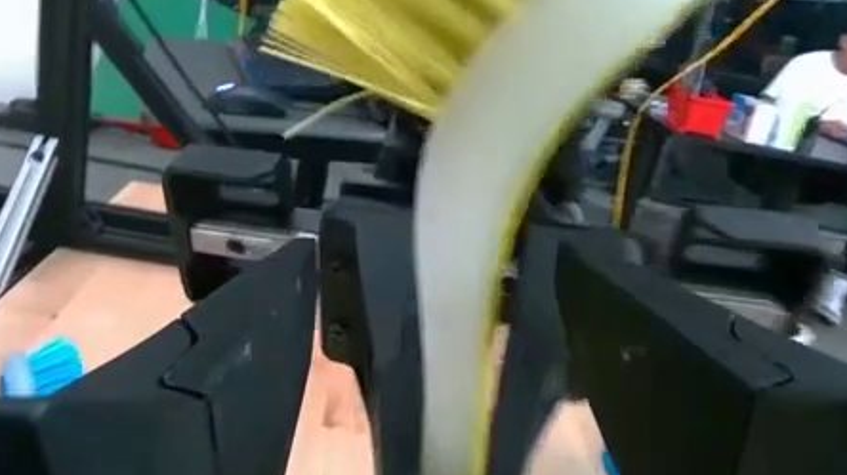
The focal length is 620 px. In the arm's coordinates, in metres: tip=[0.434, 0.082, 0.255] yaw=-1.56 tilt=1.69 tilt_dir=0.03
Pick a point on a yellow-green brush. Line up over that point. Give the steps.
Yellow-green brush: pixel (529, 98)
Spot straight below the gripper: (442, 279)
Offset right in the image: about 0.006 m
Offset up in the image: about -0.011 m (measured parallel to the ground, though from here the point appears above the landing spot)
Image right, in the arm's axes = (cos(yaw), sin(yaw)) = (cos(-1.56), sin(-1.56)) = (0.011, -1.000)
Image up, in the arm's axes = (-sin(yaw), cos(yaw)) = (1.000, 0.011)
Move = offset right * image right + offset up * image up = 0.006 * (0.011, -1.000) + (-0.011) * (1.000, 0.011) = (-0.011, -0.006) m
New position = tip + move = (0.434, 0.082) + (-0.011, -0.006) = (0.423, 0.076) m
Distance to move = sqrt((-0.011)^2 + (-0.006)^2) = 0.013 m
Lined up to begin with (within 0.02 m)? 0.013 < 0.02, so yes
